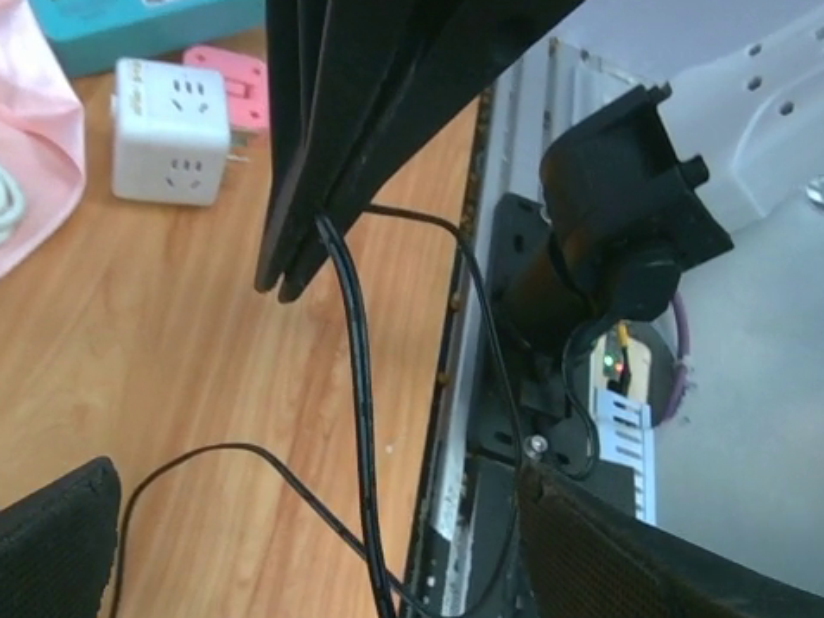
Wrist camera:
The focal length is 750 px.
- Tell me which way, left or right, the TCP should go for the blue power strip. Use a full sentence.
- Horizontally, the blue power strip is offset from the gripper to the left.
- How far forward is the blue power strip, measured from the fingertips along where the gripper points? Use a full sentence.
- The along-axis distance from the fingertips to the blue power strip works out to 364 millimeters.
